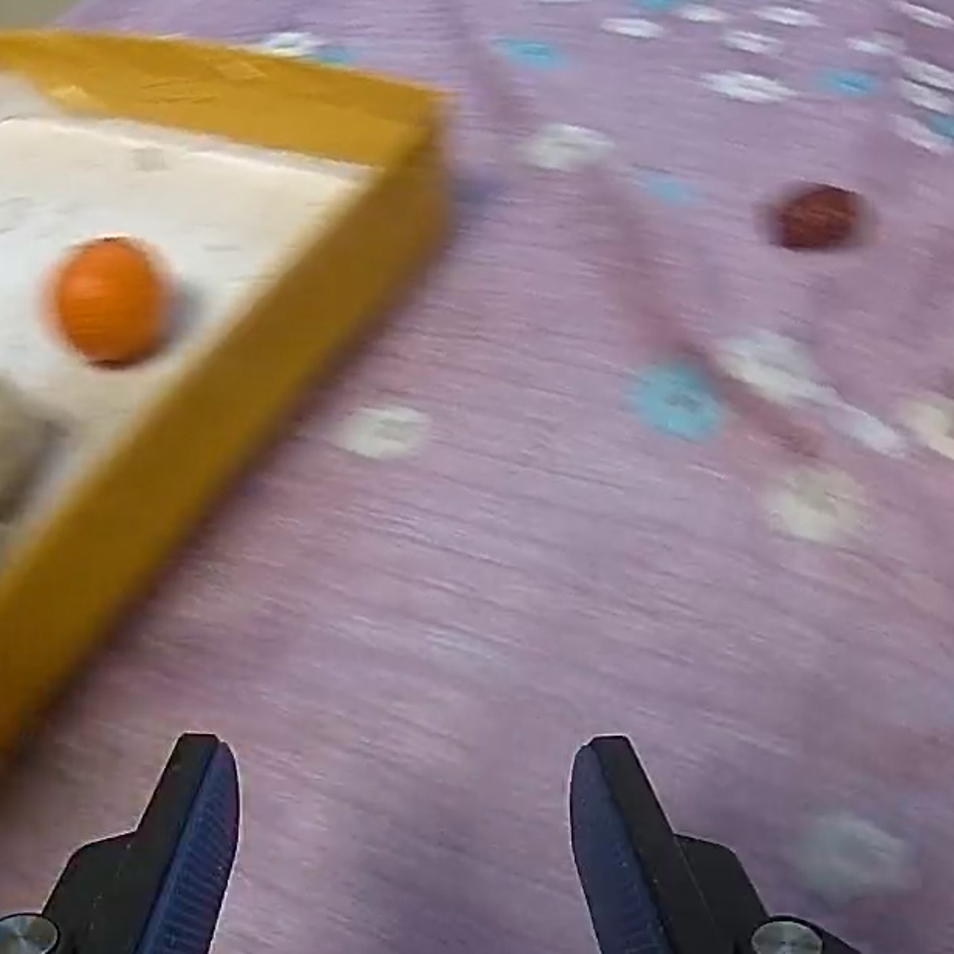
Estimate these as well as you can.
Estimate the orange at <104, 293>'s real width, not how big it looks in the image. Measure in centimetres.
I'd estimate 3 cm.
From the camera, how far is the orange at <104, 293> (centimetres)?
Around 24 cm.
